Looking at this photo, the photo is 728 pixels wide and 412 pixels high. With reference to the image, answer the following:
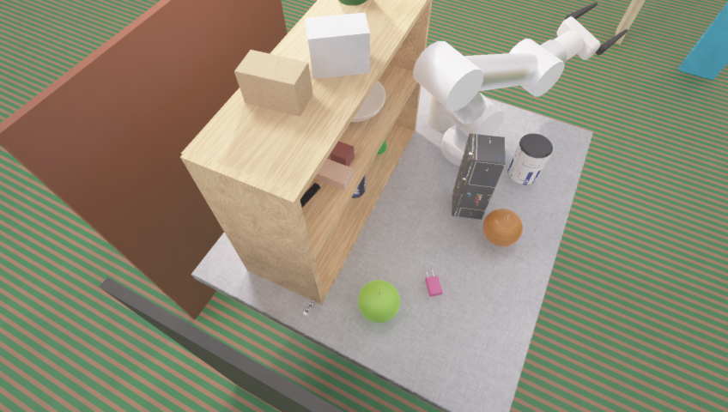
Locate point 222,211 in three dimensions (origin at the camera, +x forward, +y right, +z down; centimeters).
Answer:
(70.3, -23.2, 0.9)

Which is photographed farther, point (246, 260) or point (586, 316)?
point (586, 316)

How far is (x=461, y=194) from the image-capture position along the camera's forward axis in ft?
3.022

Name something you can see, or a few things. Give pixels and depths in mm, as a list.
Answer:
- charger [433,285]: 889 mm
- box [275,82]: 599 mm
- cube [342,154]: 801 mm
- can [530,158]: 961 mm

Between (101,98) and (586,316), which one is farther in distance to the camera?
(586,316)

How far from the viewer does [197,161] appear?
1.961ft

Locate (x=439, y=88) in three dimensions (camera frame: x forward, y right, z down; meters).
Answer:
(0.791, 0.139, -0.217)

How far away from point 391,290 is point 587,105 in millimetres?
1810

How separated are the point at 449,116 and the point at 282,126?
0.507 m

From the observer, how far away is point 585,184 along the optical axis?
1.869 meters

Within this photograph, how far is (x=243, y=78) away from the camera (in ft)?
2.013

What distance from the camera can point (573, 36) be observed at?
0.996 metres

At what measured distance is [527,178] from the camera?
1019mm

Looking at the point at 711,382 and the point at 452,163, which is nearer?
the point at 452,163

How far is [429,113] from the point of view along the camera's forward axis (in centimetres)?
112.5

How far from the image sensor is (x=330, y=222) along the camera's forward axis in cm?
76.0

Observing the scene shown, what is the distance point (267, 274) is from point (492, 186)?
0.498m

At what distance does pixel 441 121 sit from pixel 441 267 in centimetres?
40.0
